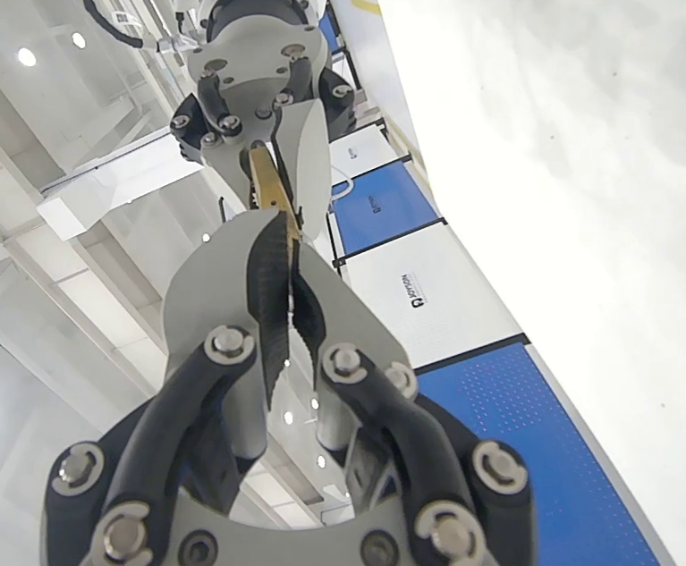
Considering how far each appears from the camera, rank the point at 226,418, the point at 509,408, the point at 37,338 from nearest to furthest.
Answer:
1. the point at 226,418
2. the point at 509,408
3. the point at 37,338

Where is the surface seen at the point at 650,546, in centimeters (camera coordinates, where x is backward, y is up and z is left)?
(-182.4, -107.4, -125.4)

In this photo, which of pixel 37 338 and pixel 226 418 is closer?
pixel 226 418

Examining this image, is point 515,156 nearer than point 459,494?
No

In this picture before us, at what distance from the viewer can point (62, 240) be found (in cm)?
401.8

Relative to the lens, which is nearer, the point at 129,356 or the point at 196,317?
the point at 196,317

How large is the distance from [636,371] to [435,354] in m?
2.599

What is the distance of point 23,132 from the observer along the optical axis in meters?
3.973

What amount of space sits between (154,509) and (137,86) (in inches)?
249.36

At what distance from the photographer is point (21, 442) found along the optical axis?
3583 mm

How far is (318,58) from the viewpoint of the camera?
206 millimetres

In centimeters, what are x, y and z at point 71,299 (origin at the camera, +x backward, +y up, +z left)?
(-440.4, -18.8, 294.6)

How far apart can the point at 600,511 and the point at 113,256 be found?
499.3cm

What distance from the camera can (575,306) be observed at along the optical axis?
369 mm

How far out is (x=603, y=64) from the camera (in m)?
0.207

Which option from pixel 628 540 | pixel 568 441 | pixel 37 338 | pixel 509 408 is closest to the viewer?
pixel 628 540

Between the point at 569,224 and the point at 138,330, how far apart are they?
17.024 ft

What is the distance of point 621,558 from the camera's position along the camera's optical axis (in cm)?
181.6

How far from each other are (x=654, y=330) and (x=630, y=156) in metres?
0.108

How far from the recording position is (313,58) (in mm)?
204

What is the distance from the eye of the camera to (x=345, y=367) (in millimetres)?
88

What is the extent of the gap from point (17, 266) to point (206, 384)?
509.3 centimetres

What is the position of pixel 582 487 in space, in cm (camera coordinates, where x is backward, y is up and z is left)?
(-206.0, -93.2, -109.2)
